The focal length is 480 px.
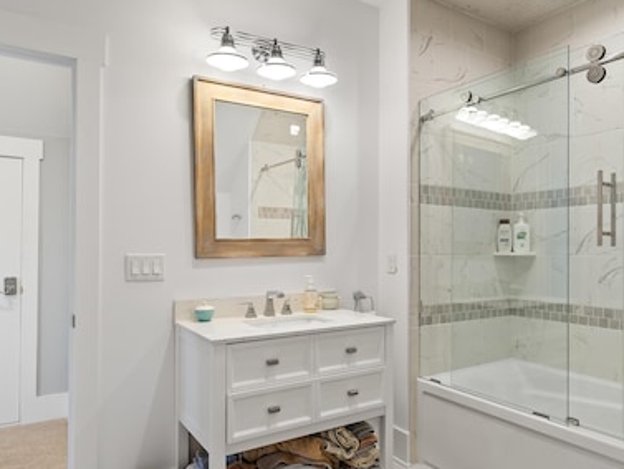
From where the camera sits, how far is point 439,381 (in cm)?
254

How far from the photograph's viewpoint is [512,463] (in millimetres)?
2067

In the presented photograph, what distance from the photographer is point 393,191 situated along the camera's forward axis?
2713 millimetres

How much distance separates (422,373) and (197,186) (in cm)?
155

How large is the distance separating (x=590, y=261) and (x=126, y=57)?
2196 millimetres

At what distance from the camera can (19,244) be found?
3.39 meters

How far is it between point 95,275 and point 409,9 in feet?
6.85

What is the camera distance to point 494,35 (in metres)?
3.01

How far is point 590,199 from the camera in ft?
6.75

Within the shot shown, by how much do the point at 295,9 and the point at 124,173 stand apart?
1265 millimetres

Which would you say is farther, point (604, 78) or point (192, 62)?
point (192, 62)

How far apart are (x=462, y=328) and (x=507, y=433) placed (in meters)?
0.64

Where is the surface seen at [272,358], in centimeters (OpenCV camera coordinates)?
(-15, 50, 194)

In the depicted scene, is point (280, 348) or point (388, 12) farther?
point (388, 12)

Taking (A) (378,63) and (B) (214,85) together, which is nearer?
(B) (214,85)

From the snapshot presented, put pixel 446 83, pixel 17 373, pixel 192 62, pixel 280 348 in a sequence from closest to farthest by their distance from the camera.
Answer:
pixel 280 348, pixel 192 62, pixel 446 83, pixel 17 373

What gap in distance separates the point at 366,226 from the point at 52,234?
223 centimetres

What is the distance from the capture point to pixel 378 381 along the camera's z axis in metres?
2.21

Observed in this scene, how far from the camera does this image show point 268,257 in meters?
2.51

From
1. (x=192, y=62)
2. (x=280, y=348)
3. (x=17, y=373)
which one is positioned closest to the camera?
(x=280, y=348)

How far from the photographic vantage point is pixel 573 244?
6.87 feet

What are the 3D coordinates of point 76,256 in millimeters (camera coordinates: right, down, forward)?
(-948, 89, 2051)

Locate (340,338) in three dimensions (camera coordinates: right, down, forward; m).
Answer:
(0.13, 0.46, 2.10)
